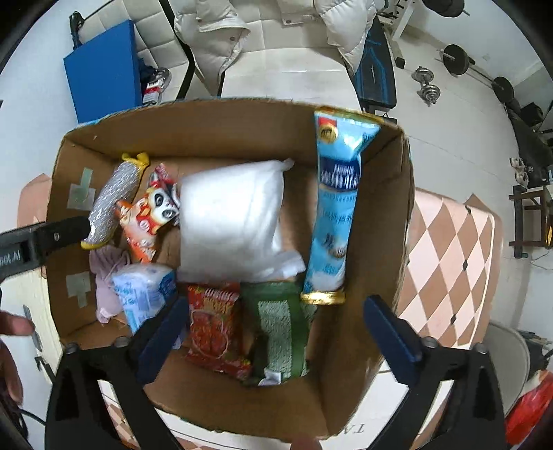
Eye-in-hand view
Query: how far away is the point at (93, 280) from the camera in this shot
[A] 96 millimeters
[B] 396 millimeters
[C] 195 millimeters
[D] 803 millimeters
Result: C
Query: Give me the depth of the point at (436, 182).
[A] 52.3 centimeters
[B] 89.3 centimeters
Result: B
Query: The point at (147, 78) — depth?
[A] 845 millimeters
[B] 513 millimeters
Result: B
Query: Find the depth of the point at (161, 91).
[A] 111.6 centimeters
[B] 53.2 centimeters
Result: B
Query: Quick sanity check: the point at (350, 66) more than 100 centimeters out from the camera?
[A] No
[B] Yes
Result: A
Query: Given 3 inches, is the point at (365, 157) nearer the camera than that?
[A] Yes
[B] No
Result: B
